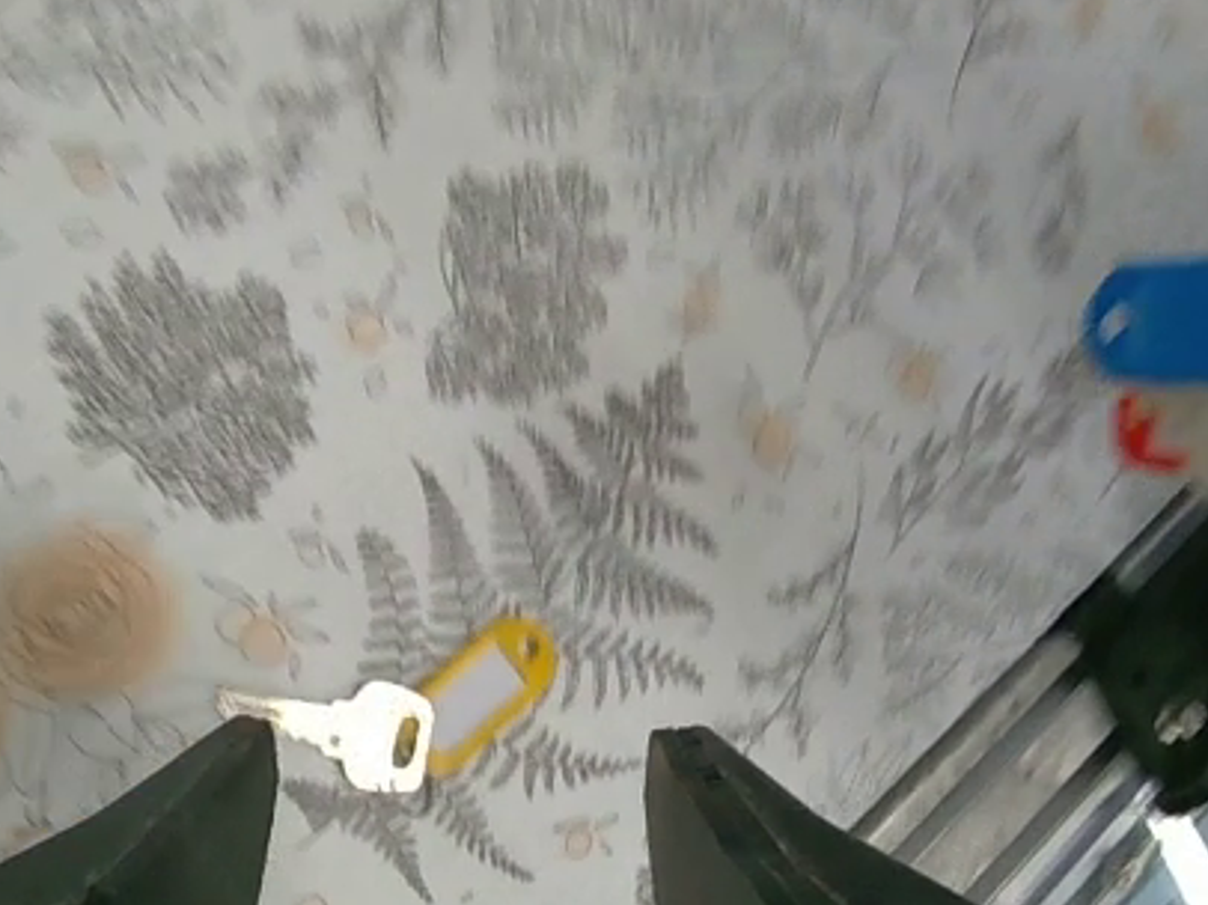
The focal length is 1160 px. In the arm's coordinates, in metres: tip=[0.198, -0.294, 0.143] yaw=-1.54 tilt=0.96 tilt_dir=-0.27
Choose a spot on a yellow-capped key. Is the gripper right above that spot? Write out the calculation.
Yellow-capped key: pixel (498, 677)
Going straight down, the gripper lands at: (240, 695)
Gap right in the picture ≈ 0.065 m
Gap up in the picture ≈ 0.003 m
Picture right, in the arm's axes = (cos(yaw), sin(yaw)) = (cos(-1.54), sin(-1.54)) = (0.031, -1.000)
Picture up, in the arm's axes = (-sin(yaw), cos(yaw)) = (1.000, 0.031)
Move = gap right × picture right + gap up × picture up = 0.065 × (0.031, -1.000) + 0.003 × (1.000, 0.031) = (0.005, -0.065) m
Goal = tip + move = (0.198, -0.294) + (0.005, -0.065) = (0.203, -0.359) m
Distance to move = √(0.005² + (-0.065)²) = 0.065 m
Lined up (within 0.02 m)? 0.065 ≥ 0.02, so no
